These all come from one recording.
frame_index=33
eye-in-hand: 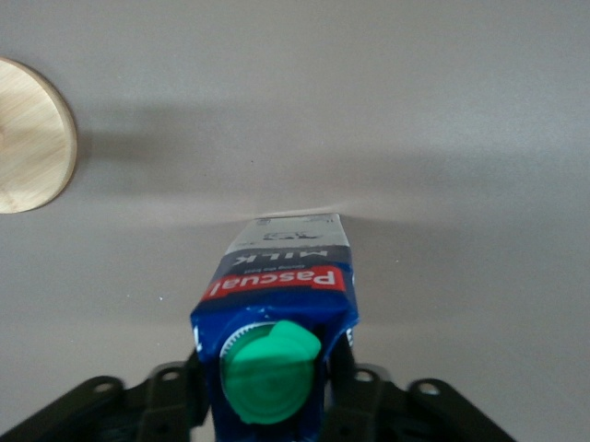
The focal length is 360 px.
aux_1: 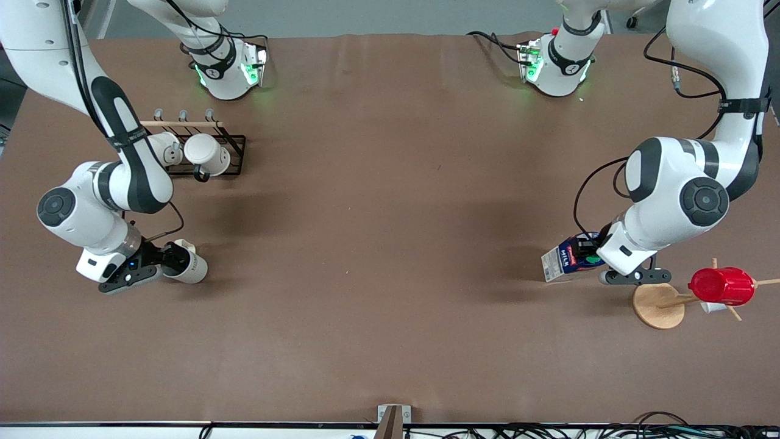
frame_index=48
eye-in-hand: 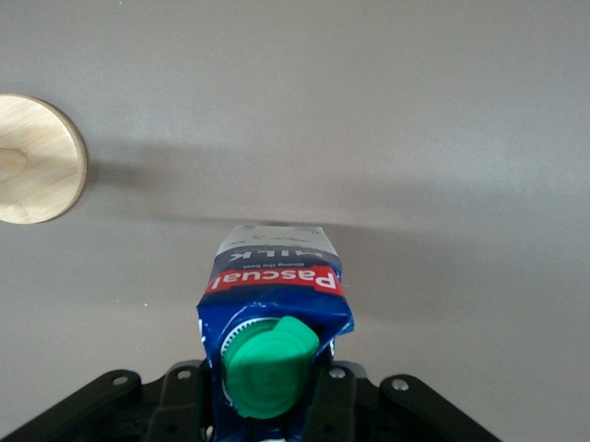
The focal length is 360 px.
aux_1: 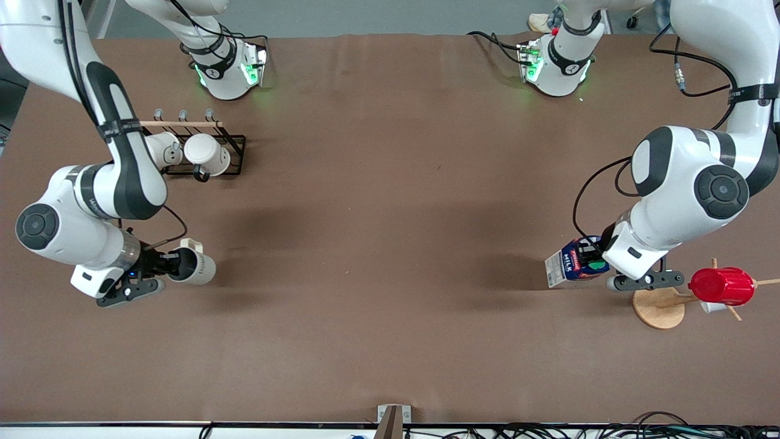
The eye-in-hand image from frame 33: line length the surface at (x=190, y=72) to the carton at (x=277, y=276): 210 mm
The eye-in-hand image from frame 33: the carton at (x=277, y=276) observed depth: 149 mm
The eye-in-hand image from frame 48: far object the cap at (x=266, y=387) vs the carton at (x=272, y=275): the carton
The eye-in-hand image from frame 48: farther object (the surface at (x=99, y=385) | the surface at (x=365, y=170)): the surface at (x=365, y=170)
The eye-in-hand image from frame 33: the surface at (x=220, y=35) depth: 276 mm
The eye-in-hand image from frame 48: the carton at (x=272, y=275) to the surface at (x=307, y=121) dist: 235 mm
